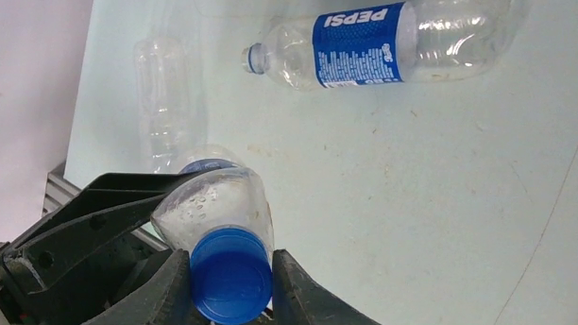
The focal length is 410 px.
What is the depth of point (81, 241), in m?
0.197
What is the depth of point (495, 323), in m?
0.327
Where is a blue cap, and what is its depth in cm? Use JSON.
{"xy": [229, 266], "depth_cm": 13.8}
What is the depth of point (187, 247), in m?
0.208
